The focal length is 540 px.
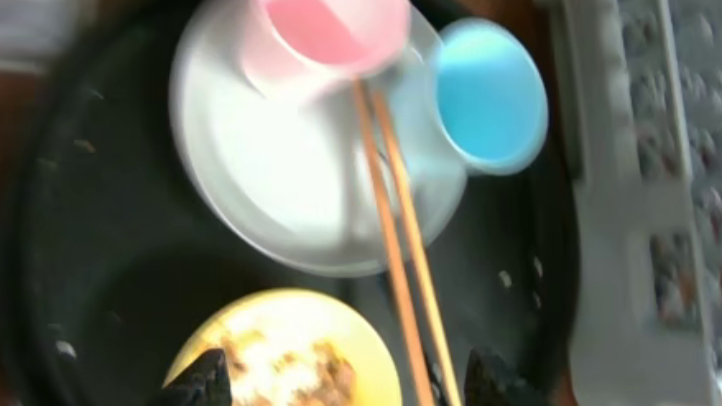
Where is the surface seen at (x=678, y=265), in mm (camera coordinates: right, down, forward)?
(198, 39, 336)

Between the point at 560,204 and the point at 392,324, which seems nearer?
the point at 392,324

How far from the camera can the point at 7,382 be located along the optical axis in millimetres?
247

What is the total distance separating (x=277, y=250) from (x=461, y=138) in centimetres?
12.1

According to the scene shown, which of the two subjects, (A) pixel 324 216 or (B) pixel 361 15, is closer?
(B) pixel 361 15

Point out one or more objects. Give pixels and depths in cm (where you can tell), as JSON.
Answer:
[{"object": "large round black tray", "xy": [120, 299], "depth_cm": 27.6}, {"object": "pale plate", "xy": [285, 178], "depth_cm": 31.9}, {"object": "pink cup", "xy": [316, 12], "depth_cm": 26.7}, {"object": "light-blue cup", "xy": [492, 97], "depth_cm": 30.9}, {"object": "grey rack", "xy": [694, 137]}]

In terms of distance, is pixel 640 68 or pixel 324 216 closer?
pixel 324 216

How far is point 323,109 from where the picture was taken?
0.334 m

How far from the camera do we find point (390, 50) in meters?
0.262

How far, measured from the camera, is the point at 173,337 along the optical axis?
286 mm

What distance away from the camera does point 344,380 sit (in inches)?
11.91

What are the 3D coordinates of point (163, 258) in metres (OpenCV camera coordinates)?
(-0.107, 0.030, 0.288)

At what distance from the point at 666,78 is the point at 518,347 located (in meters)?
0.206

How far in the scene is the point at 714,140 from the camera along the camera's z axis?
1.583 feet

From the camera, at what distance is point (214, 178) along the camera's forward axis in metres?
0.296

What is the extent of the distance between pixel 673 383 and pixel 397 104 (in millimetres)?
244

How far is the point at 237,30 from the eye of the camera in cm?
30.4

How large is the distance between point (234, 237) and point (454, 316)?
157 mm
